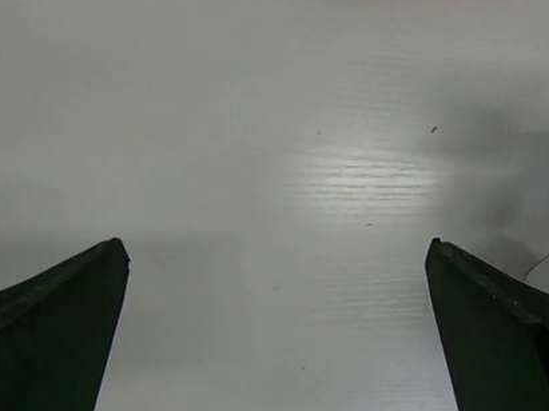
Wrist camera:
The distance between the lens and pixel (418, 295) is 340 millimetres.
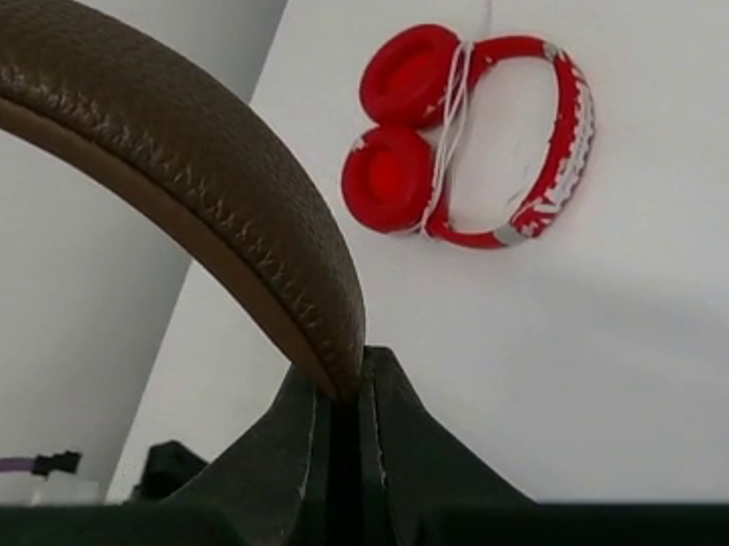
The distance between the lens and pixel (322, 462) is 89 millimetres.
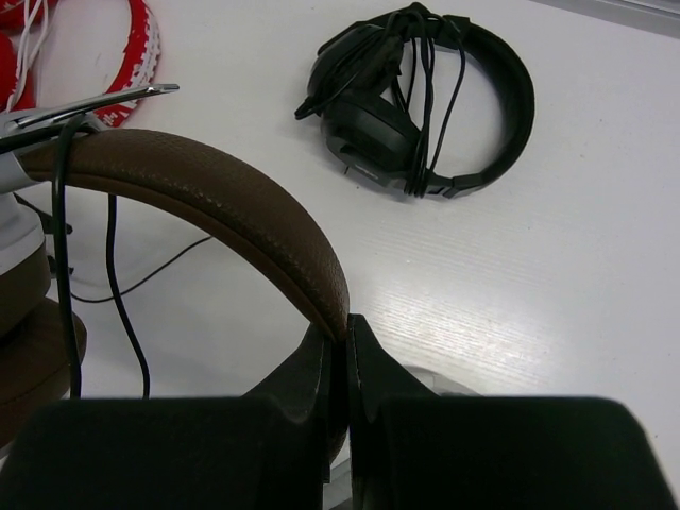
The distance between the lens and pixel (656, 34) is 401 millimetres.
